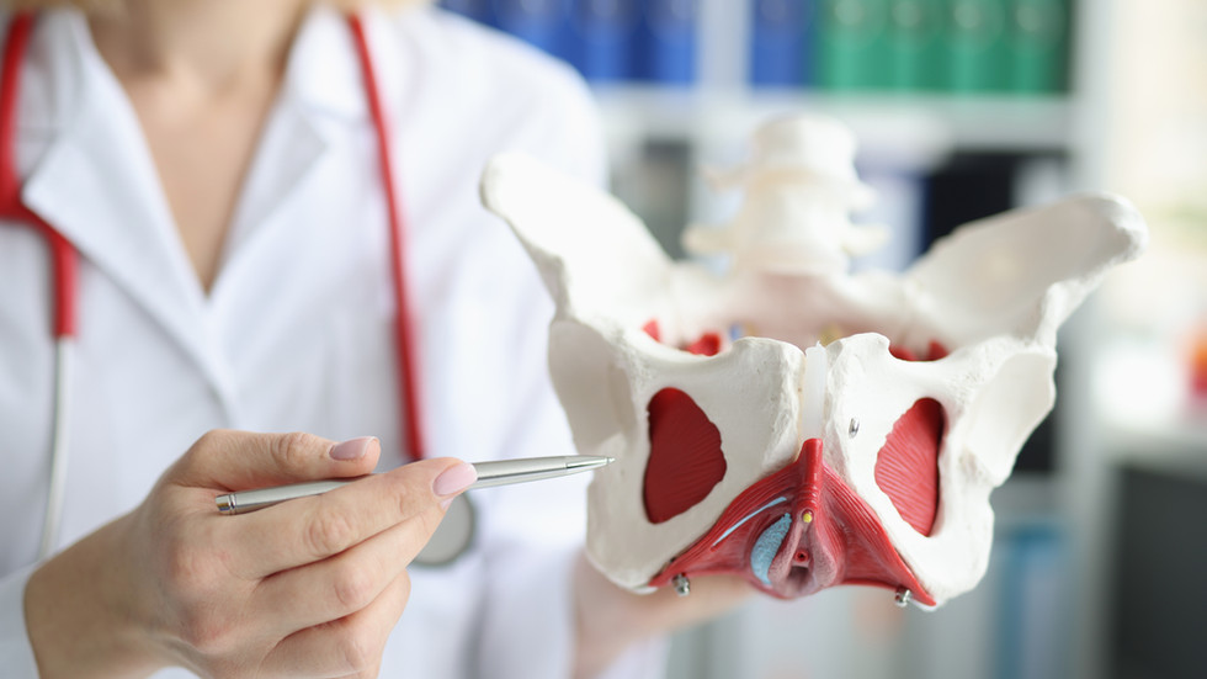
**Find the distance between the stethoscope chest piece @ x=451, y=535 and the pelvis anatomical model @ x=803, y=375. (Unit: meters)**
The distance is about 0.228 m.

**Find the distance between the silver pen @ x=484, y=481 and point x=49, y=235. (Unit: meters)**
The distance is about 0.333 m.

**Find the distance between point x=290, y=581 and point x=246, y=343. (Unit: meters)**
The distance is about 0.252 m.

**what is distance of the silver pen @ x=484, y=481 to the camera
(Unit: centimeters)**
It's about 50.5 cm away.

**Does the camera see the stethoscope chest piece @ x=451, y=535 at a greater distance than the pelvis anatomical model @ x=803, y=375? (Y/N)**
Y

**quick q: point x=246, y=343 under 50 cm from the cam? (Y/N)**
N

